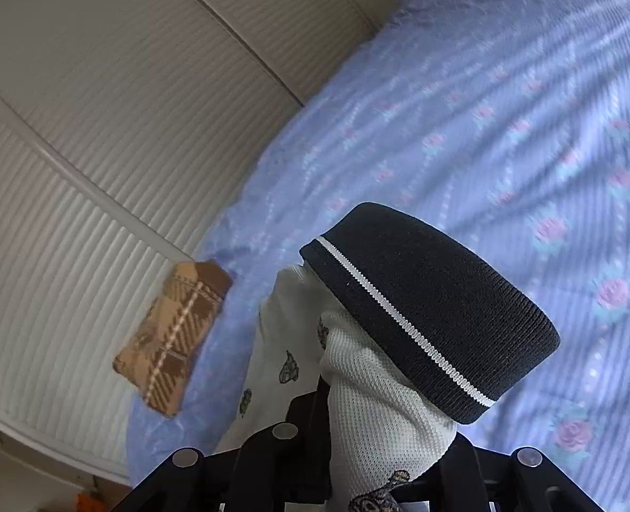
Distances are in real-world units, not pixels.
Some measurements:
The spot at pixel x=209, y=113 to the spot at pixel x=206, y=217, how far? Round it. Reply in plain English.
About 17 inches.

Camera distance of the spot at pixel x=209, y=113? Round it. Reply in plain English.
Somewhere near 48 inches.

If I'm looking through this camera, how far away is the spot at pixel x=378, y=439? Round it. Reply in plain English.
Its depth is about 3 inches.

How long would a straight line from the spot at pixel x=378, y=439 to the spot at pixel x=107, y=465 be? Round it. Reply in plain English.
They're about 56 inches apart.

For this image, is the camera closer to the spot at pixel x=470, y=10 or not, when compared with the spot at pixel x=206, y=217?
Yes.

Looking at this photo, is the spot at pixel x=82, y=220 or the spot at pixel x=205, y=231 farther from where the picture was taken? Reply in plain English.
Looks like the spot at pixel x=205, y=231.

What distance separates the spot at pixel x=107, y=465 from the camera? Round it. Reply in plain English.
36 inches, roughly.

